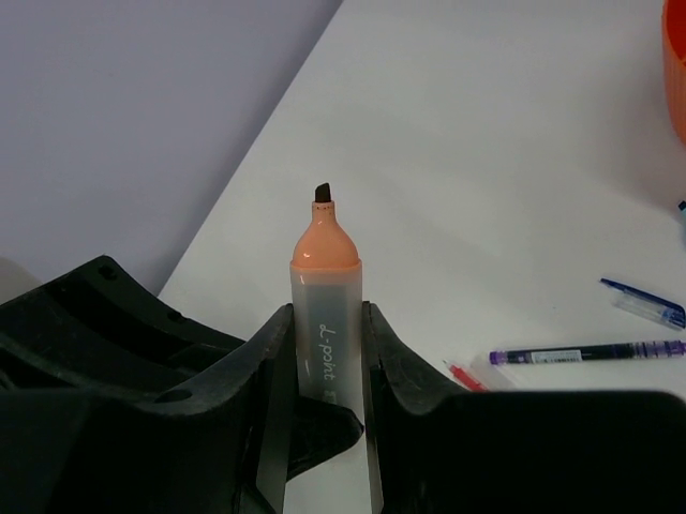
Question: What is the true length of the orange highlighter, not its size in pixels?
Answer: 74 mm

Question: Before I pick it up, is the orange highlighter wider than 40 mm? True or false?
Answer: False

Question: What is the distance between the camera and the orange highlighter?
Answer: 134 mm

